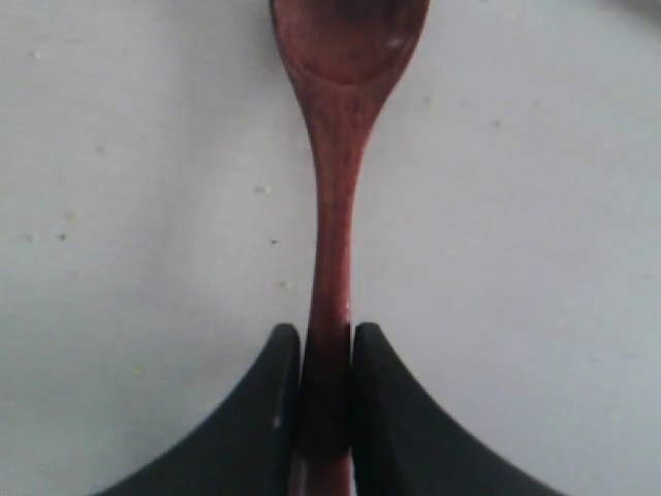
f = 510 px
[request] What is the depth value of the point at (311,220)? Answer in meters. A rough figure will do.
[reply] I'd say 0.14 m.
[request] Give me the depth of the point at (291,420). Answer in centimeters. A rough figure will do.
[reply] Looks like 10 cm.
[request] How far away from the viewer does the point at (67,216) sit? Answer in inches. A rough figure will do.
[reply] 5 in, roughly.
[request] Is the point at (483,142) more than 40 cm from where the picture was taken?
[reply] No
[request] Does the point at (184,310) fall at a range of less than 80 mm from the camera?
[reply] No
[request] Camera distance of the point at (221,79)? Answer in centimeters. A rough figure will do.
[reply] That's 14 cm.
